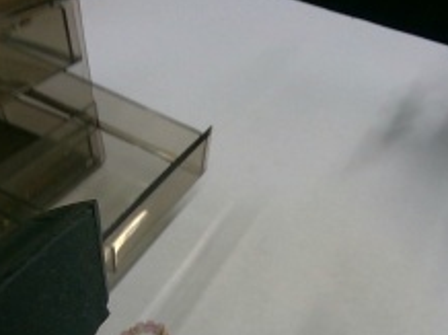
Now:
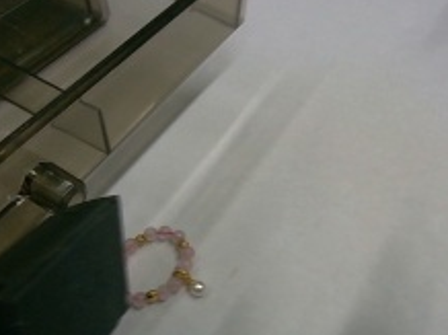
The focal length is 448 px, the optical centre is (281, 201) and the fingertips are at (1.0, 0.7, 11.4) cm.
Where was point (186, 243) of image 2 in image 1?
[166, 333]
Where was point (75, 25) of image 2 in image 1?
[80, 167]
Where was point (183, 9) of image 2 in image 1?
[173, 170]
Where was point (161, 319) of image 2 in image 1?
out of view
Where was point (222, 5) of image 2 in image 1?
[193, 163]
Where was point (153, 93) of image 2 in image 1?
[144, 225]
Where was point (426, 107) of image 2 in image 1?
[343, 222]
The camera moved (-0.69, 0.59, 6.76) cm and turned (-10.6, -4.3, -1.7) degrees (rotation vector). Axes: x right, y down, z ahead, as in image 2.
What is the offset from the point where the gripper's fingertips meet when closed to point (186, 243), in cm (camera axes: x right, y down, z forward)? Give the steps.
In image 1: (166, 333)
Lens distortion: small
Without the rotation = (166, 333) rotated by (10.6, 4.3, 1.7) degrees = (202, 242)
Parallax in x = 202 - 186 = 16 px
Pixels from centre = 202 - 281 = -79 px
Depth = (focal length × move right - pixels from centre × move ahead) / parallax = (448 × (-0.69) - (-79) × 6.76) / 16 = (-309.12 - (-534.04)) / 16 = 224.92 / 16 = 14.1 cm
Right of the camera = (x - centre x) × depth / focal length = (186 - 281) × 14.1 / 448 = -3.0 cm
Down from the camera = (y - centre y) × depth / focal length = (243 - 201) × 14.1 / 448 = 1.3 cm
From the fingertips = (right, down, depth) - fingertips = (-3.0, 1.3, 14.1) - (1.0, 0.7, 11.4) = (-4.0, 0.6, 2.7) cm
Is that point where the fingertips would close? no
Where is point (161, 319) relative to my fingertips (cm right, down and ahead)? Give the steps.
In image 1: out of view, so can't triangulate
Estimated depth ≈ 13.4 cm
Right of the camera = (x - centre x) × depth / focal length = (161 - 281) × 13.4 / 448 = -3.6 cm
Down from the camera = (y - centre y) × depth / focal length = (319 - 201) × 13.4 / 448 = 3.5 cm
From the fingertips = (right, down, depth) - fingertips = (-3.6, 3.5, 13.4) - (1.0, 0.7, 11.4) = (-4.6, 2.8, 2.0) cm
Is that point where the fingertips would close? no
